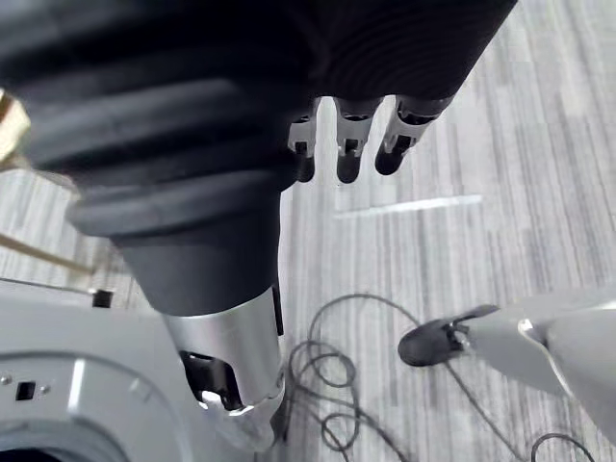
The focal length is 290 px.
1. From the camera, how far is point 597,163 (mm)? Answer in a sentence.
Along the camera's viewing axis, point 597,163 is 548 mm out.
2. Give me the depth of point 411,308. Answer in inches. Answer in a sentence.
Point 411,308 sits 23.1 in from the camera.
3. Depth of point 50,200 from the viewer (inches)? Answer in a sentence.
In camera coordinates, point 50,200 has a depth of 47.0 in.
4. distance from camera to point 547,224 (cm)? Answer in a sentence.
In this image, the depth of point 547,224 is roughly 55.2 cm.
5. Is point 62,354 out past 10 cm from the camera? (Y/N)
Y
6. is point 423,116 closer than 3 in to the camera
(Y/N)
N
